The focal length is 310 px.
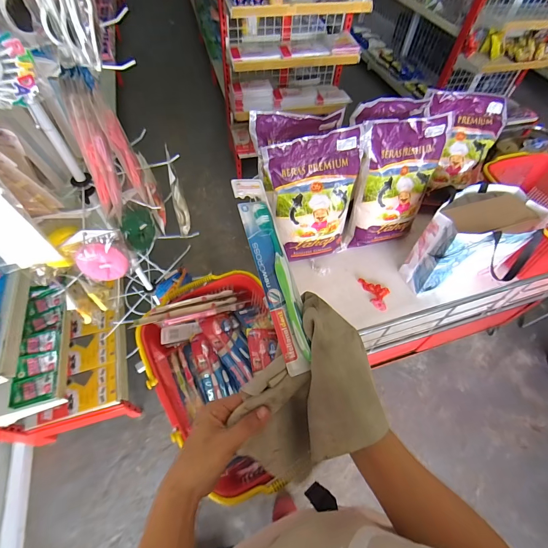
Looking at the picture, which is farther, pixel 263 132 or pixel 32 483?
pixel 32 483

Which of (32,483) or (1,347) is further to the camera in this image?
(32,483)

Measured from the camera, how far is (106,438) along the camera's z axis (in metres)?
1.26

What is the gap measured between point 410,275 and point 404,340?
212mm

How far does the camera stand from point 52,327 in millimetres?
1069

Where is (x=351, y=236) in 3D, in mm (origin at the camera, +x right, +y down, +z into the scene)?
(264, -127, 1069)

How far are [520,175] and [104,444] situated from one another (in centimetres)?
192.4

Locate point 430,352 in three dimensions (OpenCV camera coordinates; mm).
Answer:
(765, 384, 1538)

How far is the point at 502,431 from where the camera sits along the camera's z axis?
4.371 ft

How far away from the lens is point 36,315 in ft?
3.63

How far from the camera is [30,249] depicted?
1.735 feet

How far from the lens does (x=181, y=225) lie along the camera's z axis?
0.81m

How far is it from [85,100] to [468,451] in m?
1.65

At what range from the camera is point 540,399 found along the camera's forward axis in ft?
4.67

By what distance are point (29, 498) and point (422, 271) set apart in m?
1.61

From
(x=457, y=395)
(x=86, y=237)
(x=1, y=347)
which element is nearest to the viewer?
(x=86, y=237)

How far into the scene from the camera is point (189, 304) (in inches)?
27.24

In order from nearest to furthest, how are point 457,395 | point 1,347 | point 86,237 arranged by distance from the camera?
1. point 86,237
2. point 1,347
3. point 457,395

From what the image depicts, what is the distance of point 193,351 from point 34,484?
1.09 metres

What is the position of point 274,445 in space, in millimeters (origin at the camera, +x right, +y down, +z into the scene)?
(0, 189, 346)

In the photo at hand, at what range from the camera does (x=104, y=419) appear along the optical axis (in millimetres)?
1273

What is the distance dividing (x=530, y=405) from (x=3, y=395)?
2050mm

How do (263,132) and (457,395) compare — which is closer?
(263,132)
